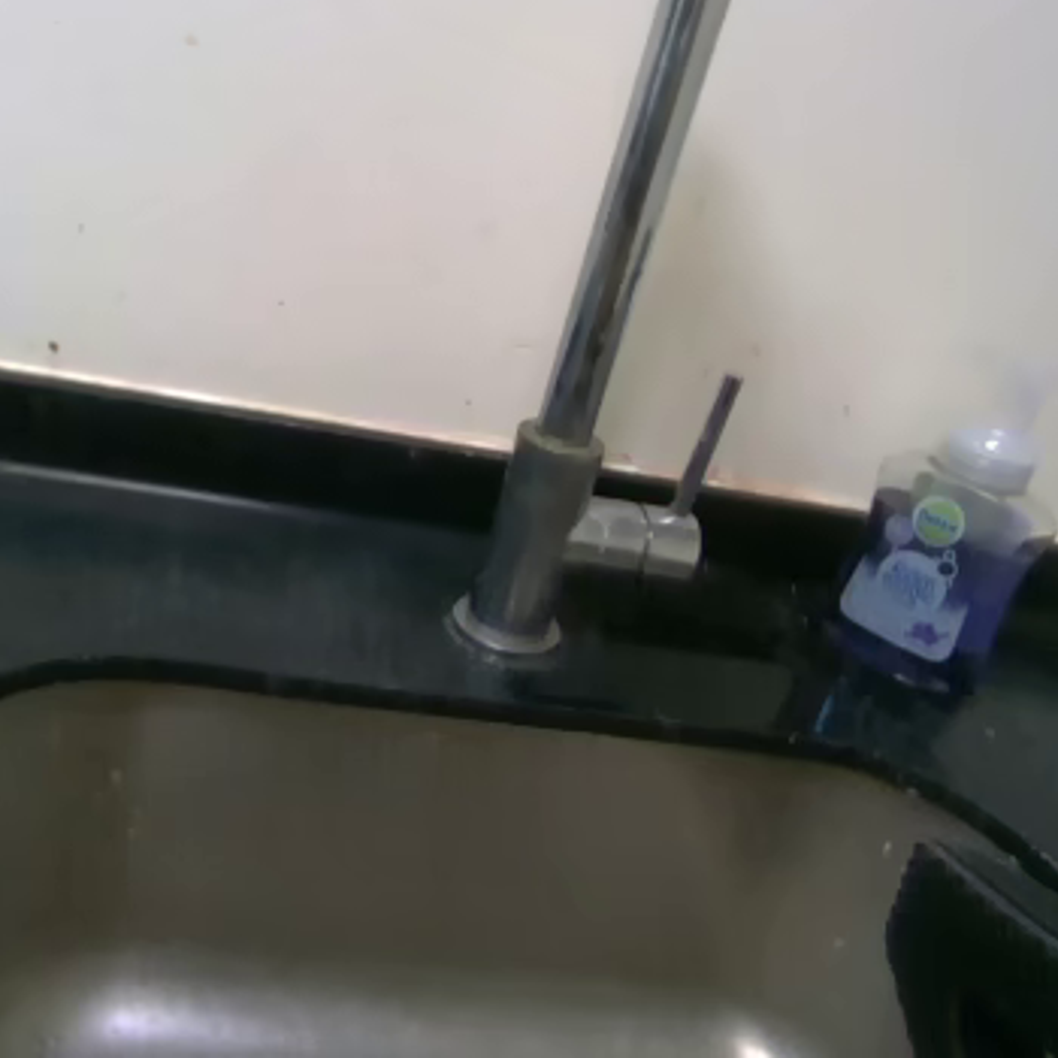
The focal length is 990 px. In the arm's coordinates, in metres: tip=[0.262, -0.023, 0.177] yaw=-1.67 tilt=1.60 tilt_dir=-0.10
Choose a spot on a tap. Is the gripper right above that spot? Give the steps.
Tap: pixel (615, 331)
Where the gripper would land: below the image
Gap right in the image ~ 0.074 m
Gap up in the image ~ 0.288 m
Image right, in the arm's axes = (cos(yaw), sin(yaw)) = (cos(-1.67), sin(-1.67)) = (-0.099, -0.995)
Image up, in the arm's axes = (-sin(yaw), cos(yaw)) = (0.995, -0.099)
Move = gap right * image right + gap up * image up = 0.074 * (-0.099, -0.995) + 0.288 * (0.995, -0.099) = (0.279, -0.102) m
Goal = tip + move = (0.262, -0.023) + (0.279, -0.102) = (0.541, -0.125) m
Distance to move = sqrt(0.279**2 + (-0.102)**2) = 0.297 m
Lined up (within 0.02 m)? 0.297 >= 0.02, so no
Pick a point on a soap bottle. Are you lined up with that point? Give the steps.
Soap bottle: pixel (935, 560)
Where the gripper would land: below the image
Gap right in the image ~ 0.245 m
Gap up in the image ~ 0.309 m
Image right, in the arm's axes = (cos(yaw), sin(yaw)) = (cos(-1.67), sin(-1.67)) = (-0.099, -0.995)
Image up, in the arm's axes = (-sin(yaw), cos(yaw)) = (0.995, -0.099)
Move = gap right * image right + gap up * image up = 0.245 * (-0.099, -0.995) + 0.309 * (0.995, -0.099) = (0.283, -0.274) m
Goal = tip + move = (0.262, -0.023) + (0.283, -0.274) = (0.545, -0.297) m
Distance to move = sqrt(0.283**2 + (-0.274)**2) = 0.394 m
Lined up (within 0.02 m)? 0.394 >= 0.02, so no
